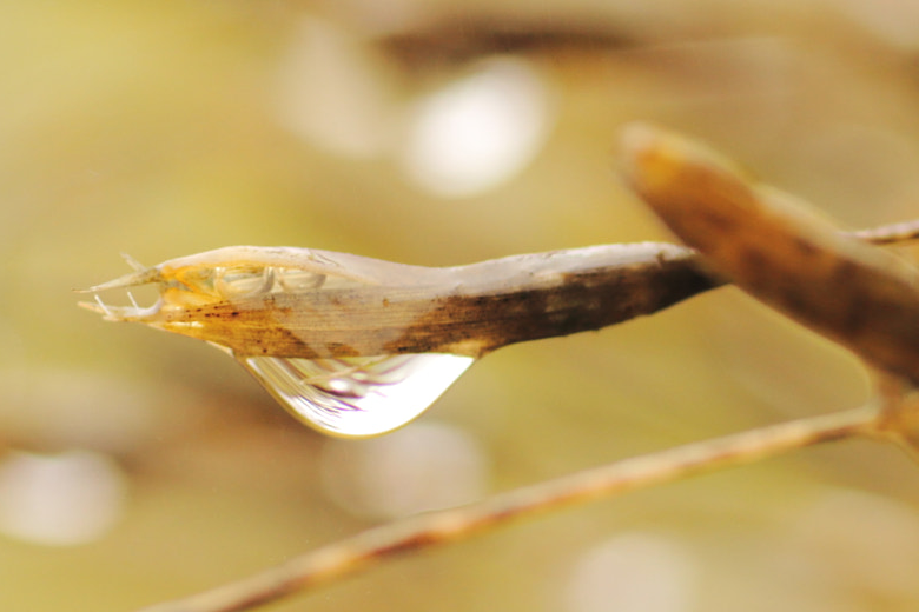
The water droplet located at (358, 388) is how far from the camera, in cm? Around 4.0 centimetres
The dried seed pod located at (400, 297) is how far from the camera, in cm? Around 3.2 centimetres
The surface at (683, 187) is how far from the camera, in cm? Around 2.8 centimetres
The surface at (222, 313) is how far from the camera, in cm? Around 3.3 centimetres
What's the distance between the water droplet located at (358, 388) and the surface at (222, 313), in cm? Around 0.8 centimetres
